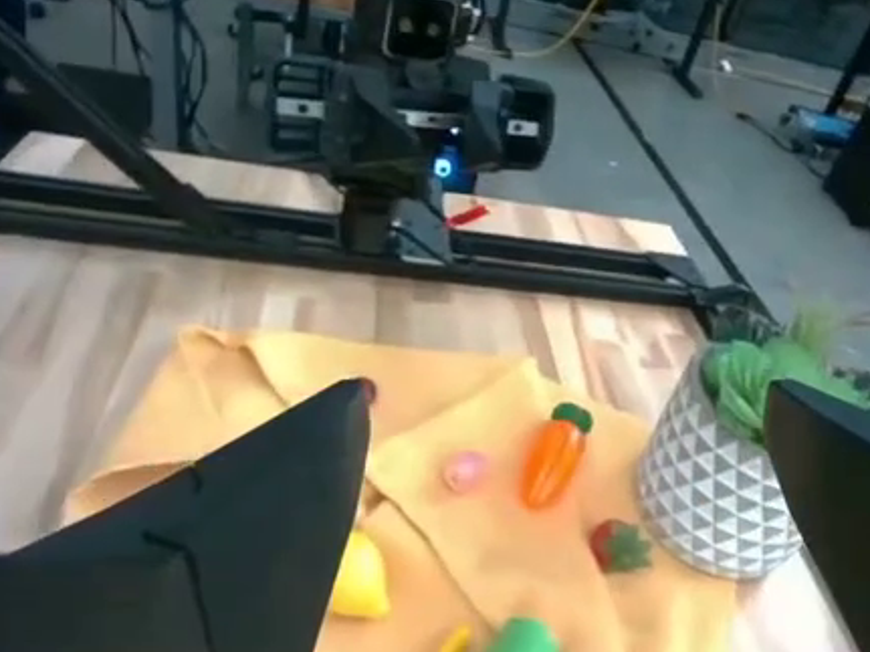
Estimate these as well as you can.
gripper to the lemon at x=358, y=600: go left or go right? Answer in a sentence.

The lemon at x=358, y=600 lies to the gripper's left.

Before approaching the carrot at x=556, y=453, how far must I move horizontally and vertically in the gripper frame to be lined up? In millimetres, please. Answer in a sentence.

The alignment correction needed for the carrot at x=556, y=453 in the end effector's frame is 12 mm right and 218 mm down.

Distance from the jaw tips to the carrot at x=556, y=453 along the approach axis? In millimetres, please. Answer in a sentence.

Only counting the approach direction, the carrot at x=556, y=453 is forward of the fingertip plane by 312 mm.

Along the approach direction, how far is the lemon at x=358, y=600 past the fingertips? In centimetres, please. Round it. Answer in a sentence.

Along the tool axis, the lemon at x=358, y=600 sits beyond the tool tip by 19 cm.

